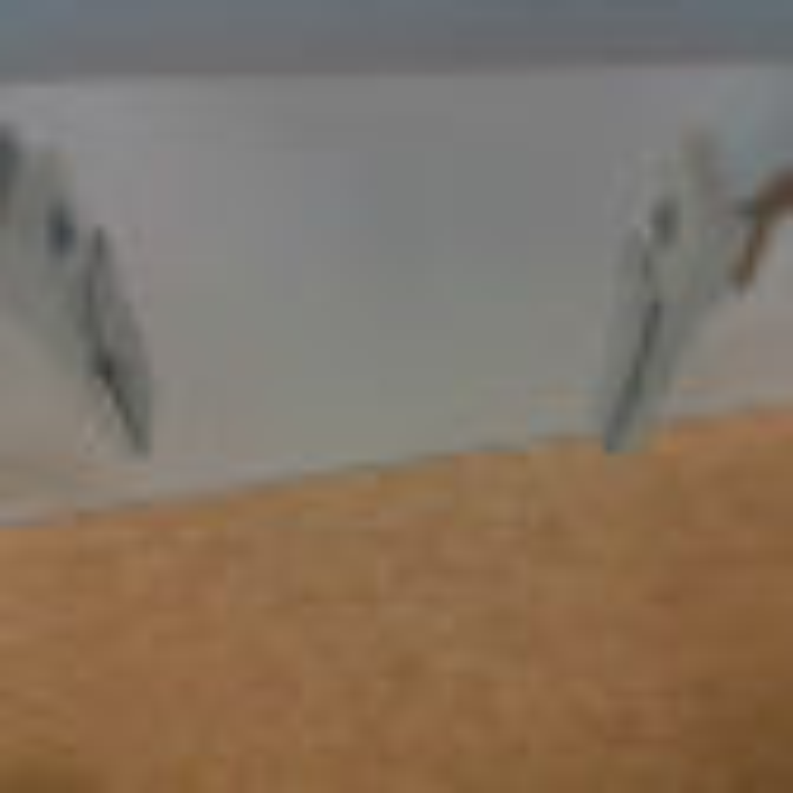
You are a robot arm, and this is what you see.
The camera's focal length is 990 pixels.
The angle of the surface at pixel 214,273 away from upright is 36 degrees.
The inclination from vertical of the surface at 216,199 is 65 degrees.
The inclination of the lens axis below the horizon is 47 degrees.
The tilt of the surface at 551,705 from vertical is 90 degrees.
